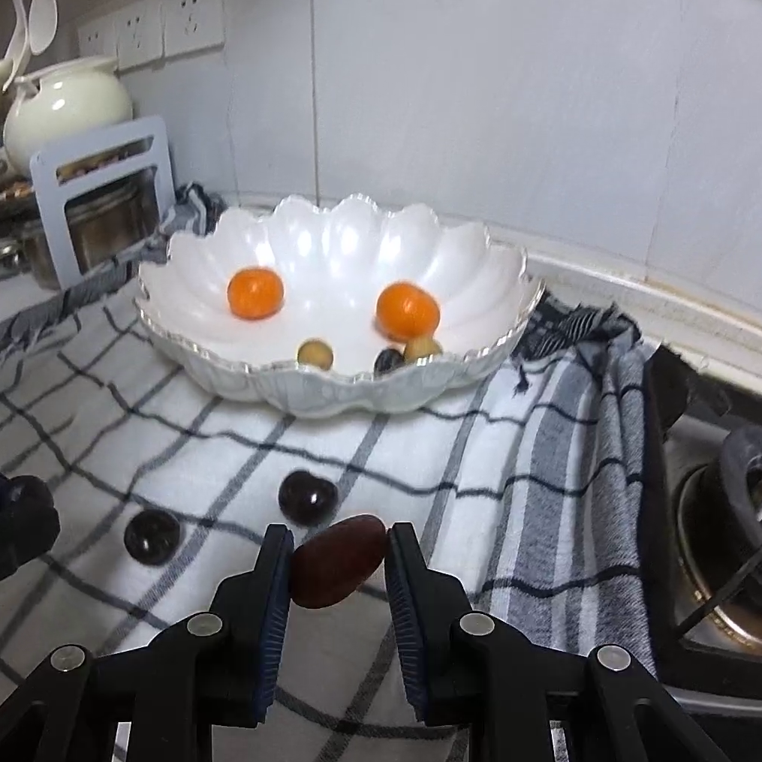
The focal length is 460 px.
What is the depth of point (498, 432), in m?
0.272
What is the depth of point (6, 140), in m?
0.349
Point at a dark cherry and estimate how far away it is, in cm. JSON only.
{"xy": [308, 497], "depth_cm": 21.6}
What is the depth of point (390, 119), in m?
0.371
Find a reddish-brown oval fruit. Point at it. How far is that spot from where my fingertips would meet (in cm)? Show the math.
Where the fingertips would meet: at (343, 539), depth ≈ 12.9 cm
Reddish-brown oval fruit: at (338, 561), depth ≈ 11.4 cm
Ahead = object depth - fingertip depth = 11.4 - 12.9 = -1.5 cm
Right of the fingertips ≈ -0.1 cm
Down from the fingertips ≈ 0.2 cm
Distance = √(ahead² + right² + down²) = √((-1.5)² + (-0.1)² + 0.2²) = 1.5 cm
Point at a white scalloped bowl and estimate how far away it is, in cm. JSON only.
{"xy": [332, 392], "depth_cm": 22.3}
